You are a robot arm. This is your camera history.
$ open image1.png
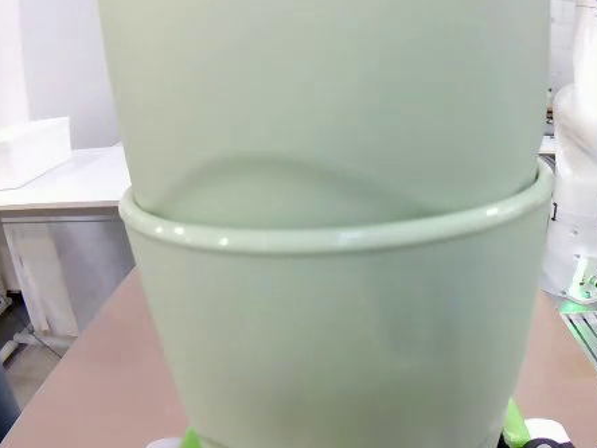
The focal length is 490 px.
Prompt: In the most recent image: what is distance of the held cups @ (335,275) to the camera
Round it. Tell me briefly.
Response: That's 6 cm.

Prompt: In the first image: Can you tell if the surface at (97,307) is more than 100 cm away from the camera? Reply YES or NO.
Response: YES

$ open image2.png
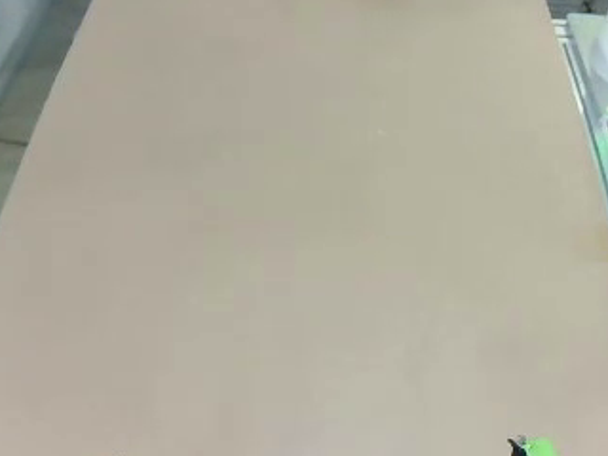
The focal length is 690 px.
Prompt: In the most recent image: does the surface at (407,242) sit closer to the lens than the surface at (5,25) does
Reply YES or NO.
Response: YES

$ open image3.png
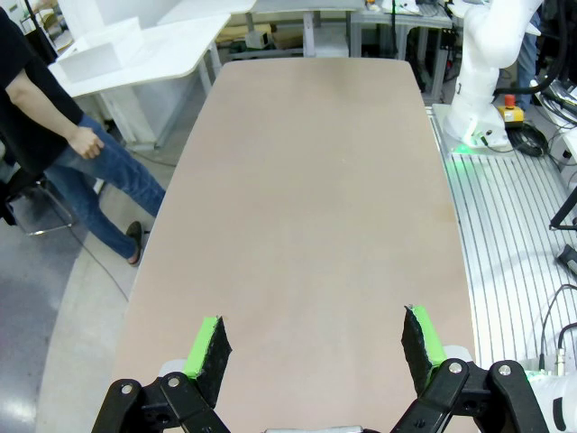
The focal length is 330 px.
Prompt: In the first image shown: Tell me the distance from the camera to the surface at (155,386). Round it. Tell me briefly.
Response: Approximately 47 cm.

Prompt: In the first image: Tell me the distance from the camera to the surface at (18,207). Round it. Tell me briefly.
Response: 110 cm or so.

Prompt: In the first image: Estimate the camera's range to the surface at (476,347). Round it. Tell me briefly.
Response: That's 7 cm.

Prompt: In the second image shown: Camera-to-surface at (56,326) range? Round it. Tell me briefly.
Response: 58 cm, roughly.

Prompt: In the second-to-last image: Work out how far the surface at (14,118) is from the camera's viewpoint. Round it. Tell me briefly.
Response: Estimated at 212 cm.

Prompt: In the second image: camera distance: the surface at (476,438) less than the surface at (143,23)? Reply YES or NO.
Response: YES

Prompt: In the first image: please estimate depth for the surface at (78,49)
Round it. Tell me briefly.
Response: The depth is 198 cm.

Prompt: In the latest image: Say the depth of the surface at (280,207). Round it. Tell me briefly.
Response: Around 64 cm.

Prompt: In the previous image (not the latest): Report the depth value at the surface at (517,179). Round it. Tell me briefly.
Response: Somewhere near 66 cm.

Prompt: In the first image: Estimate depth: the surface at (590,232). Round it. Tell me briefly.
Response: It's about 80 cm away.

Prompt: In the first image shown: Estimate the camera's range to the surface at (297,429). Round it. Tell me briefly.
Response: About 7 cm from the camera.

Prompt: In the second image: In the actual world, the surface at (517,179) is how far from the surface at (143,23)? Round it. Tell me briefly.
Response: The distance is about 50 cm.

